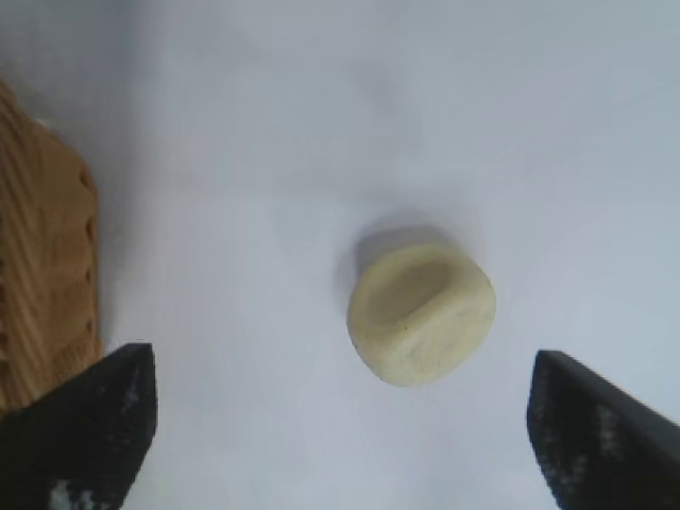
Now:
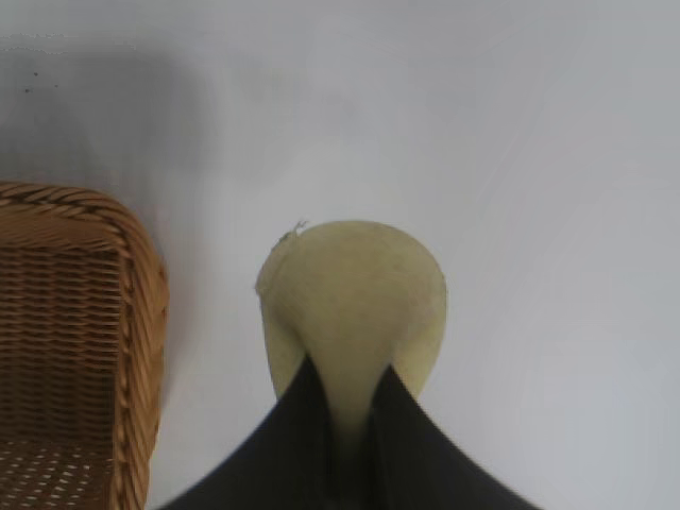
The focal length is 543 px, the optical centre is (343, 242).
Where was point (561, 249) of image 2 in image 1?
[638, 107]
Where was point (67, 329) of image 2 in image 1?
out of view
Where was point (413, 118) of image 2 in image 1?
out of view
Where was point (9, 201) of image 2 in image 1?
out of view
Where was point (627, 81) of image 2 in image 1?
out of view
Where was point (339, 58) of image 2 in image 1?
out of view
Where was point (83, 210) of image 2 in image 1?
out of view
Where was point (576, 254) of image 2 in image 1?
[660, 114]
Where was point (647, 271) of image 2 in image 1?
out of view
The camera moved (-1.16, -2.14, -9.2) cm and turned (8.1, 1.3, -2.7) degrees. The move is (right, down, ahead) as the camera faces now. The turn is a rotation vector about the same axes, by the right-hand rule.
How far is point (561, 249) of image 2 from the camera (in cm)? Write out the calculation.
Match in image 1: (638, 107)
Lens distortion: small
Without the rotation = (638, 107) rotated by (-8.1, -1.3, 2.7) degrees = (620, 200)
Disparity in x = 620 - 561 = 59 px
Pixels from centre = 620 - 343 = 277 px
Depth = (focal length · move right - pixels from centre · move ahead) / disparity = (543 · (-1.16) - 277 · (-9.2)) / 59 = (-629.88 - (-2548.4)) / 59 = 1918.52 / 59 = 32.5 cm
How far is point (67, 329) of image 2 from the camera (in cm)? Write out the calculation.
Match in image 1: out of view, so can't triangulate
Depth ≈ 34.8 cm
